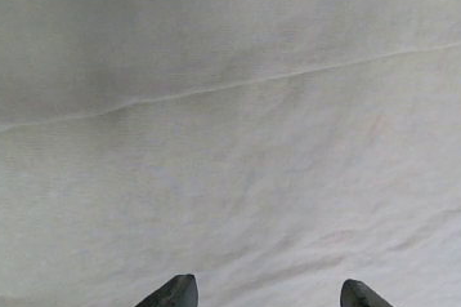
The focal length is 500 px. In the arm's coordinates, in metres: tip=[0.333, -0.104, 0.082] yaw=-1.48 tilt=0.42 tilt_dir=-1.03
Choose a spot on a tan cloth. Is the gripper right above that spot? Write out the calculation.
Tan cloth: at (274, 102)
Spot straight below the gripper: (205, 166)
Gap right in the picture ≈ 0.029 m
Gap up in the picture ≈ 0.022 m
Picture right, in the arm's axes = (cos(yaw), sin(yaw)) = (cos(-1.48), sin(-1.48)) = (0.091, -0.996)
Picture up, in the arm's axes = (-sin(yaw), cos(yaw)) = (0.996, 0.091)
Move = gap right · picture right + gap up · picture up = 0.029 · (0.091, -0.996) + 0.022 · (0.996, 0.091) = (0.025, -0.027) m
Goal = tip + move = (0.333, -0.104) + (0.025, -0.027) = (0.358, -0.131) m
Distance to move = √(0.025² + (-0.027)²) = 0.037 m
Lined up (within 0.02 m)? 0.037 ≥ 0.02, so no
